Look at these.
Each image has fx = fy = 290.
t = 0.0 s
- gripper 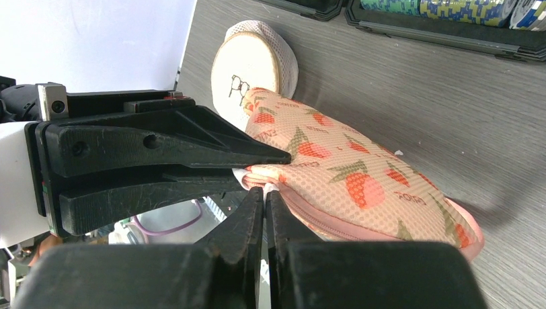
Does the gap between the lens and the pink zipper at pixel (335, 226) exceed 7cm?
Yes.
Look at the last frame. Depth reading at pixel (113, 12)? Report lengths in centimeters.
66.8cm.
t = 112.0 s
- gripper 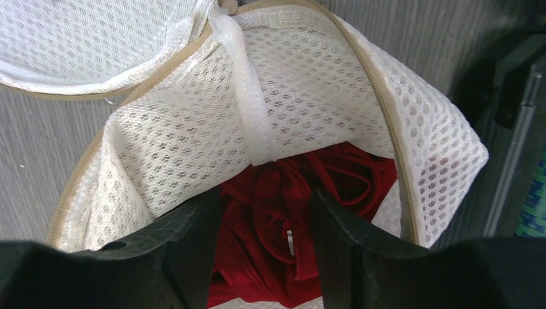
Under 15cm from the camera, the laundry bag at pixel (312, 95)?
Yes.
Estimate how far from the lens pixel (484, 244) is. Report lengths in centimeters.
3.5cm.
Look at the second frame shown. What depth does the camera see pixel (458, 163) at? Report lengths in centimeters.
11.1cm.
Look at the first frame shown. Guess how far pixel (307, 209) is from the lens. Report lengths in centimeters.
15.3cm.
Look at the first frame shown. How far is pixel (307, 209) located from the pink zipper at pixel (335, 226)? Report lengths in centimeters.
1.6cm.
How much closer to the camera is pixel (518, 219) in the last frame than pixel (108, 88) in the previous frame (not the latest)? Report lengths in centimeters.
61.0cm.
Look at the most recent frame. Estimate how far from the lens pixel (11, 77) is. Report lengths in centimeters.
14.1cm.
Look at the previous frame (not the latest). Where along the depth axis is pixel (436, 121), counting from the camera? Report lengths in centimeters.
32.7cm.
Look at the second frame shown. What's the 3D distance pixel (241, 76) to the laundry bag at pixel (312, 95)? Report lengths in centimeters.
2.6cm.
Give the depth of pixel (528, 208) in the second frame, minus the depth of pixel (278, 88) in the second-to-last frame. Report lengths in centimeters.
-28.7cm.
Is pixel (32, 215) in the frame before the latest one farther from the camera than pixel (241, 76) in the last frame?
Yes.
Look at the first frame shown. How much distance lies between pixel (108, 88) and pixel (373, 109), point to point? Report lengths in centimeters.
67.8cm.
